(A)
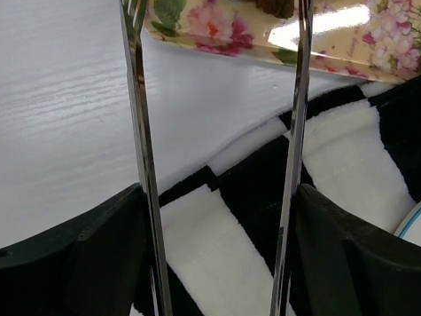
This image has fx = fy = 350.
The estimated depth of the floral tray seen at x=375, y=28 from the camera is 22 centimeters.
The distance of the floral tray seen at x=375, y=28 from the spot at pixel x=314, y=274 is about 18 centimeters.
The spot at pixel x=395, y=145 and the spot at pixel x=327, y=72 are 8 centimeters apart.
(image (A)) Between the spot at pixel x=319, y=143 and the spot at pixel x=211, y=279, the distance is 12 centimeters.
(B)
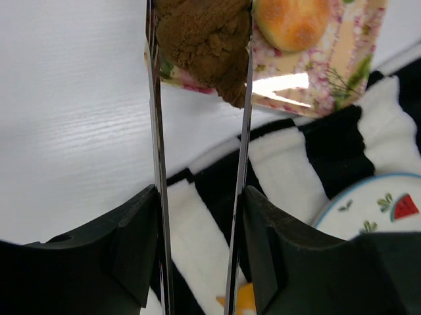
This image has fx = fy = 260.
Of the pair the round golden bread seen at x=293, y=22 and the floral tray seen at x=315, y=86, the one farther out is the floral tray.
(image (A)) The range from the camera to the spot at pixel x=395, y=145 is 24 centimeters.
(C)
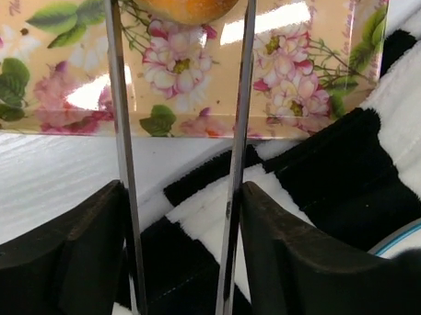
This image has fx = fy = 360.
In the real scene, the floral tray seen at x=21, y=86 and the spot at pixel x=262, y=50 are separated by 13 centimeters, point to point.
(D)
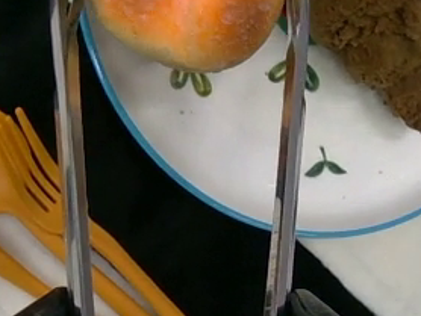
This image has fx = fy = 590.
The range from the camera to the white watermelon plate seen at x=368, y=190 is 26 centimeters.
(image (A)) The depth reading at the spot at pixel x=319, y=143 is 22 centimeters.
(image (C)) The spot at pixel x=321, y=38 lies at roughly 20 centimeters from the camera.
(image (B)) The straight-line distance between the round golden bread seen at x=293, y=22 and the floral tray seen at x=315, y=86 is 7 centimeters.
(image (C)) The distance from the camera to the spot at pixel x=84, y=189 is 20 centimeters.
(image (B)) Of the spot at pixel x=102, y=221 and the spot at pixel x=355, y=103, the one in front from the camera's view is the spot at pixel x=102, y=221.
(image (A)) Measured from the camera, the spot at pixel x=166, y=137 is 23 centimeters away.
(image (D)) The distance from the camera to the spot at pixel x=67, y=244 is 21 centimeters.
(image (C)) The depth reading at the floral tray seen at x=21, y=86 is 18 centimeters.
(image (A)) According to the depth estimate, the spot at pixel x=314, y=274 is 11 centimeters from the camera.
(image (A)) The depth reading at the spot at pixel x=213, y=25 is 21 centimeters.
